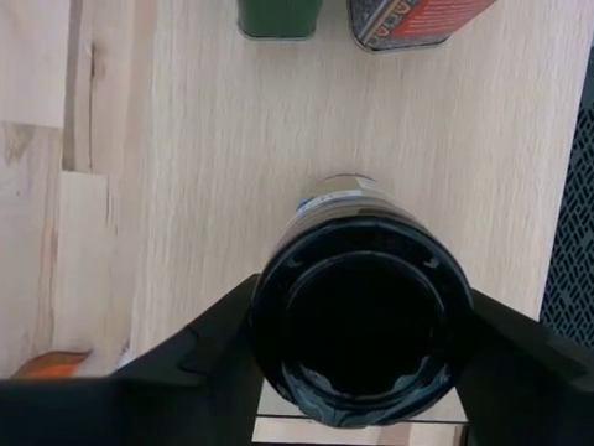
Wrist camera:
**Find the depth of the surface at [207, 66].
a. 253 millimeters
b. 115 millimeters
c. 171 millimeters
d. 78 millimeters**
c

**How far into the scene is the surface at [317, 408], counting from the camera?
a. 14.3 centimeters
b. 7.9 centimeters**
b

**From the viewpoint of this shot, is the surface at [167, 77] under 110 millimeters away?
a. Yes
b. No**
b

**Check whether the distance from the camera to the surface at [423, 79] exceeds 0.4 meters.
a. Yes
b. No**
b

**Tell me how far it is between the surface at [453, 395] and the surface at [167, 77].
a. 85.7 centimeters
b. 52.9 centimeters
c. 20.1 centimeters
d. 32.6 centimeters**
c

